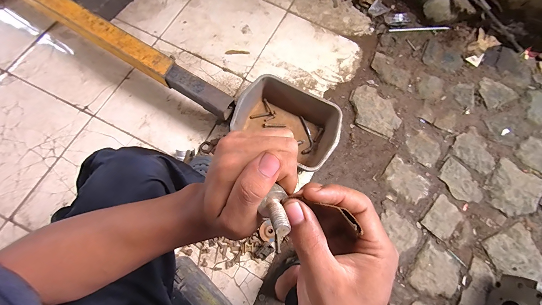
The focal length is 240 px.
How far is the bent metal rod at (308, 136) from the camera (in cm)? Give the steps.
Endpoints: (301, 116), (303, 154)
True size ~ 14.4 cm
Apparent size = sqrt((303 - 301)**2 + (154 - 116)**2) = 38 px
Depth = focal length * true size / apparent size = 240 * 14.4 / 38 = 90.9 cm
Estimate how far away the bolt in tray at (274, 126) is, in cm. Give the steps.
Endpoints: (262, 125), (286, 125)
True size ~ 9.2 cm
Apparent size = 286 - 262 = 24 px
Depth = focal length * true size / apparent size = 240 * 9.2 / 24 = 92.0 cm
